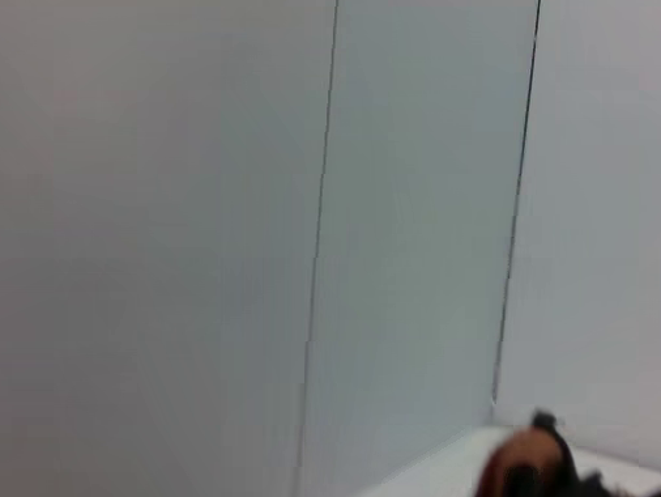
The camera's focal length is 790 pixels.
Query: From where this photo was taken, how far away is the spot at 456,29?
[A] 76.9cm [B] 223.6cm [C] 45.1cm [D] 131.1cm
Result: [A] 76.9cm
Query: How much distance separates the camera from the spot at 600,379?
[A] 352.3cm [B] 91.8cm [C] 179.9cm [D] 46.9cm
Result: [B] 91.8cm
Query: Is the spot at 261,444 farther from the camera than the spot at 136,393?
[A] No [B] Yes
Result: [B] Yes
Query: How far apart are the spot at 224,213 and the spot at 456,29 in real space, point to point?
[A] 35.5cm [B] 74.5cm
Result: [A] 35.5cm
